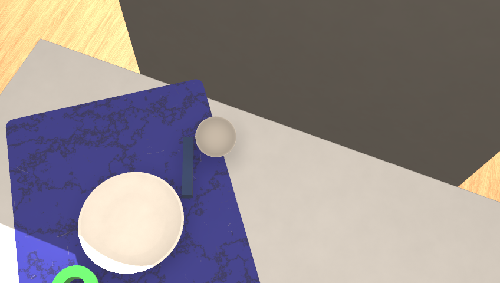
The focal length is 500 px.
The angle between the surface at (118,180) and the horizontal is 37 degrees.
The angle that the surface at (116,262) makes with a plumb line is 63 degrees.
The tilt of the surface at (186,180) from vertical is 90 degrees.
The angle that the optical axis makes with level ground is 64 degrees.
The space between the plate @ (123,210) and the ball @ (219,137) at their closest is 0.07 m.
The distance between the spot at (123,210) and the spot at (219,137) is 0.19 m.
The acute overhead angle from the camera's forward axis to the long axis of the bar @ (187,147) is 6 degrees.
